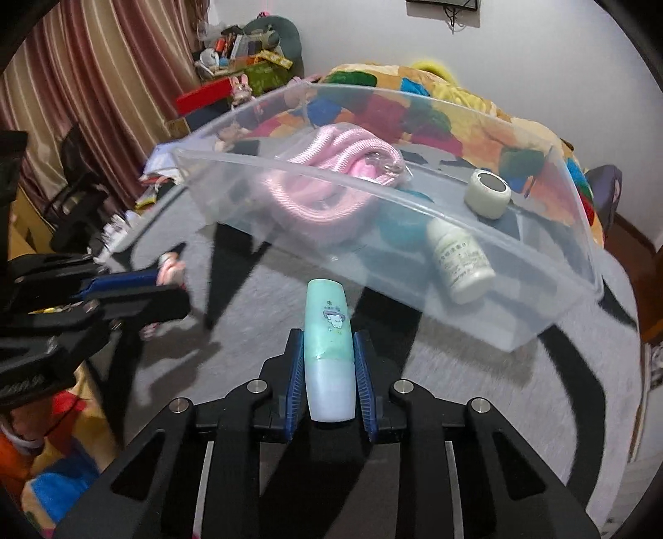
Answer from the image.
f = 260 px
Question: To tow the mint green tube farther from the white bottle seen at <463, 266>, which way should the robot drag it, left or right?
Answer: Left

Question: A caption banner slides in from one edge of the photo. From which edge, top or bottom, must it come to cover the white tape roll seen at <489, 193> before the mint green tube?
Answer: Top

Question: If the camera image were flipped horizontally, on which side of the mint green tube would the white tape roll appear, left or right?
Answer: Left

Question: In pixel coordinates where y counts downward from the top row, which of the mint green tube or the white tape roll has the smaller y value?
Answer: The white tape roll

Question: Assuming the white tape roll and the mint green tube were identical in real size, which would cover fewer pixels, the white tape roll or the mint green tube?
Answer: The white tape roll

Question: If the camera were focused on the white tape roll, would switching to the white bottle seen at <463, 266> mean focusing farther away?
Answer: No

